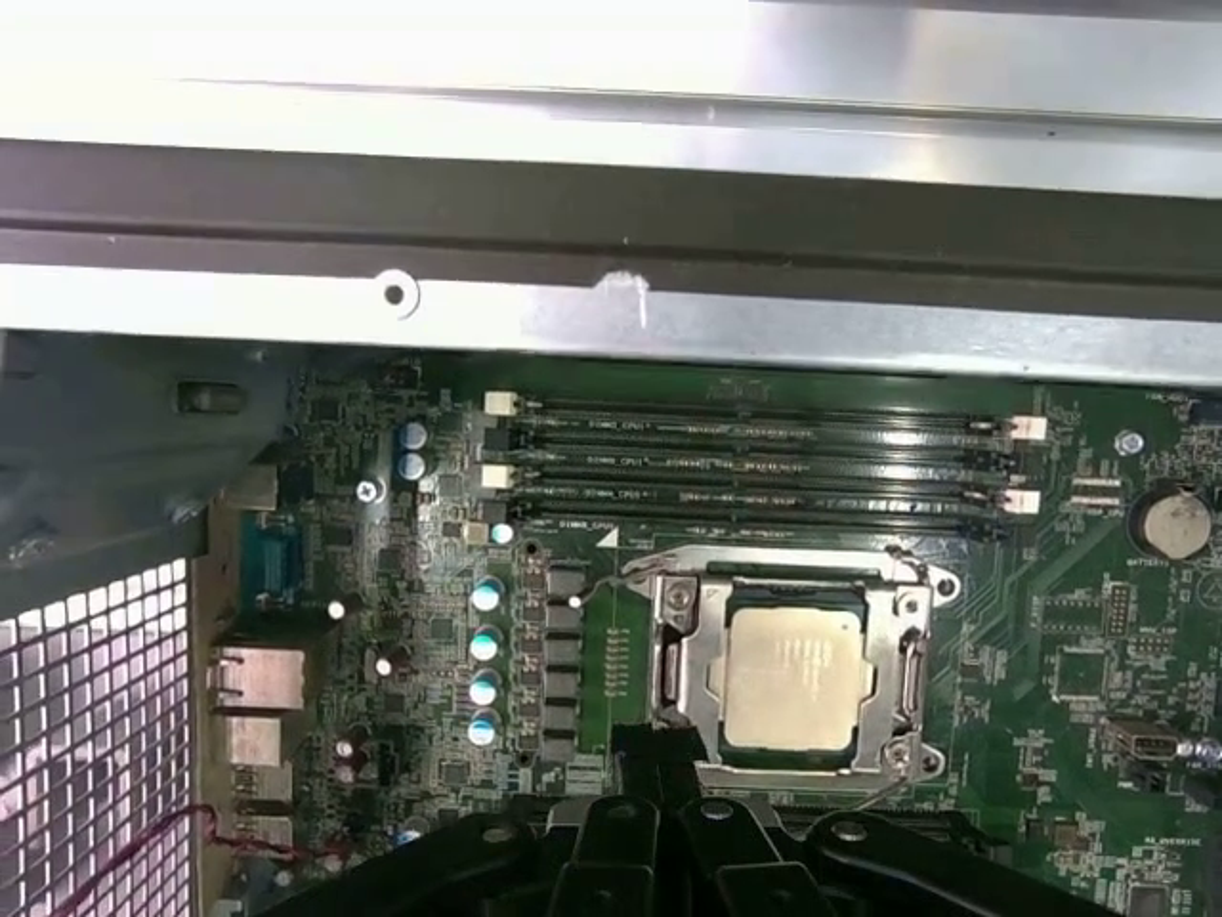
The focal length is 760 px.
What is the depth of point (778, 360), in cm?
7.8
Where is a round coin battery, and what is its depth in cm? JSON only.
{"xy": [1171, 518], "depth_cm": 22.6}
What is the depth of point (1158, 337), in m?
0.078
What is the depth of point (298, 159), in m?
0.075
